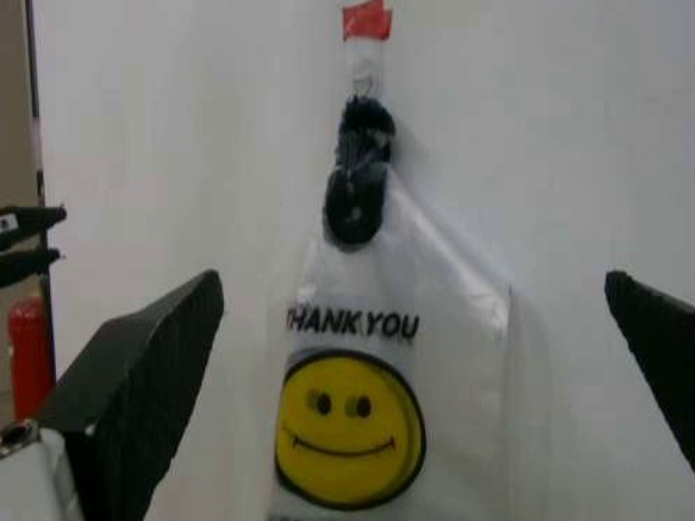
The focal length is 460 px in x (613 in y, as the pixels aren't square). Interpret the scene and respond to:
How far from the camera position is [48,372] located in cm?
94.6

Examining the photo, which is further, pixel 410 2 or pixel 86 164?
pixel 86 164

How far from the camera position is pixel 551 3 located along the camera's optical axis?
359 millimetres

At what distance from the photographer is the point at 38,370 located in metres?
0.945

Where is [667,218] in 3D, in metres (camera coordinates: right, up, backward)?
(0.233, 0.023, -0.319)

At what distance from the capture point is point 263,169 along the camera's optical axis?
556 millimetres

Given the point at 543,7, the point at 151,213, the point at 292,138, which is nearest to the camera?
the point at 543,7

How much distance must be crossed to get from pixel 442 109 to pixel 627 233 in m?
0.174

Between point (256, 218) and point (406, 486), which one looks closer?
point (406, 486)

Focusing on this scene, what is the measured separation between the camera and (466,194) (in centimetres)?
40.8

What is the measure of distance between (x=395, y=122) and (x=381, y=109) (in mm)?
25

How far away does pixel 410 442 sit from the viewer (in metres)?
0.424

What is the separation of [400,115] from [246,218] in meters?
0.233

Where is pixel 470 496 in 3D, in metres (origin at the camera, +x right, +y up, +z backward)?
(0.108, -0.156, -0.389)

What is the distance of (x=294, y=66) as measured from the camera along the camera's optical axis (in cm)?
51.9

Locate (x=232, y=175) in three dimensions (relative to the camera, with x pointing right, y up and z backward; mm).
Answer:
(-146, 82, -589)

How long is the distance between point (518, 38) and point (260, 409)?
1.408 ft

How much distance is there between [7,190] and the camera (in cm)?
198.9

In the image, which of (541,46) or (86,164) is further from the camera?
(86,164)

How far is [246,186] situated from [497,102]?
1.045ft

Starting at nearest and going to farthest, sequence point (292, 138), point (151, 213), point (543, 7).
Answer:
point (543, 7)
point (292, 138)
point (151, 213)

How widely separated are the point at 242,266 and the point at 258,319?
0.183ft

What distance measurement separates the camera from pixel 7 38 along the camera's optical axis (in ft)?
6.522
